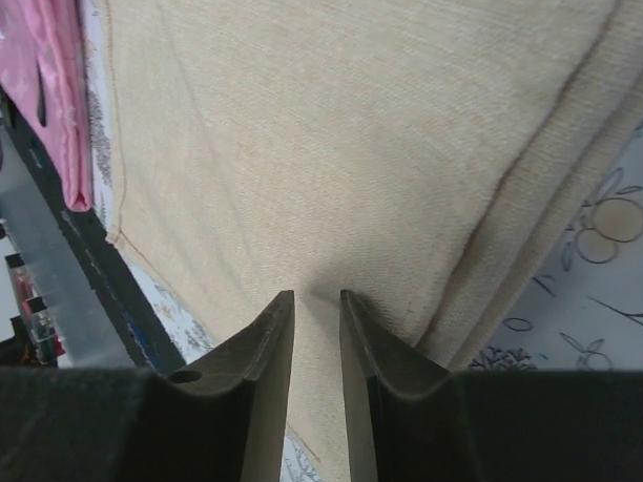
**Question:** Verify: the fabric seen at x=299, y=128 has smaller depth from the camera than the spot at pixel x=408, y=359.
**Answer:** Nope

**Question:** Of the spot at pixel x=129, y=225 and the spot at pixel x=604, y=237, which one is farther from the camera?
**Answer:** I'd go with the spot at pixel x=129, y=225.

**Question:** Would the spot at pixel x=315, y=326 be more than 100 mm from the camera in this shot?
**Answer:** Yep

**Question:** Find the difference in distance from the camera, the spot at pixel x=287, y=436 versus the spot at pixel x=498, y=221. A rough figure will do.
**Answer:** Looks like 130 mm.

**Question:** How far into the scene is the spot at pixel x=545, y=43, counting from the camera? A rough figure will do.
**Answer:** About 82 mm from the camera.

